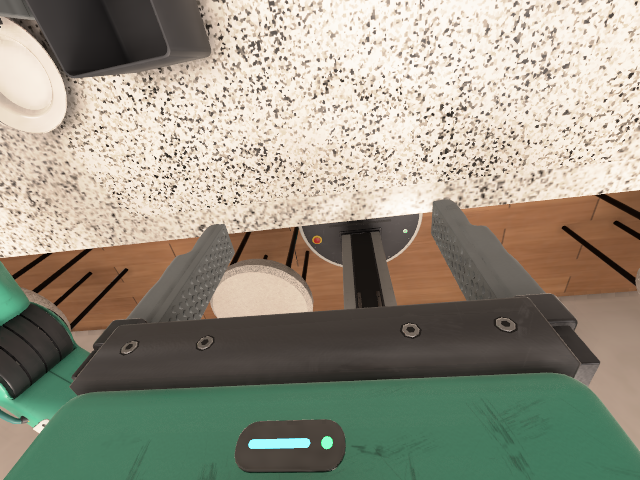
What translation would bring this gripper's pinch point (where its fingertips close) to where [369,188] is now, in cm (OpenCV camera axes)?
(8.4, -8.5, 36.5)

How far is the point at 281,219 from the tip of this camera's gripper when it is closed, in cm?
41.4

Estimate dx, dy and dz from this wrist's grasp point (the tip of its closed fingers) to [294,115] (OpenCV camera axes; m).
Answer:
(-0.044, -0.189, 0.306)

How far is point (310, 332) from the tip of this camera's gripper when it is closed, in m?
0.10

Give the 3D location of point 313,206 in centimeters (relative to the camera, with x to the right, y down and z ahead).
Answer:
(-1.2, -6.2, 55.3)

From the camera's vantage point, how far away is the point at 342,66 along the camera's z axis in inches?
17.05

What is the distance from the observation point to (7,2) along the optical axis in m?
0.34

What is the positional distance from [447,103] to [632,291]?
90.79 inches

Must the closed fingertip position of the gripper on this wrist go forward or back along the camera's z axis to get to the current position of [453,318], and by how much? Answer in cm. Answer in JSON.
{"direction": "back", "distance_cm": 9.4}

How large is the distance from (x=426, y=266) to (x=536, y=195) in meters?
1.36

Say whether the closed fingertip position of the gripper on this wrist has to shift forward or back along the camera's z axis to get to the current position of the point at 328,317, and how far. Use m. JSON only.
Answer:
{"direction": "back", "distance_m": 0.088}

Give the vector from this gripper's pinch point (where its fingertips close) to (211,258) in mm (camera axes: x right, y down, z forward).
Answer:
(-57, 15, -19)

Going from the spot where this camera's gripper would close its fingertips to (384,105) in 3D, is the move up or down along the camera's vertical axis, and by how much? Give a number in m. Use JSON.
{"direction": "up", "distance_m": 0.199}

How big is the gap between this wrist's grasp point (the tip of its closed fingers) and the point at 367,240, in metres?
1.19

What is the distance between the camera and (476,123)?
465mm

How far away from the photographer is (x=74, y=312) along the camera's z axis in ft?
7.19

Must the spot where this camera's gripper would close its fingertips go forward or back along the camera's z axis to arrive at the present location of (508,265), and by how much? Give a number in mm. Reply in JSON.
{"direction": "back", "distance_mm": 63}

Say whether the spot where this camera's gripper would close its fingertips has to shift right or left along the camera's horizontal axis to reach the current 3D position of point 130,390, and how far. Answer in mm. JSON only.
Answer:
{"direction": "left", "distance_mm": 48}

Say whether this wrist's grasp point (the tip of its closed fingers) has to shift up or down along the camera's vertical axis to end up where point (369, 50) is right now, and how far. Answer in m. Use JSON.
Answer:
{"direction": "up", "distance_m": 0.260}

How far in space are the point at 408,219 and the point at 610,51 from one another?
974 mm
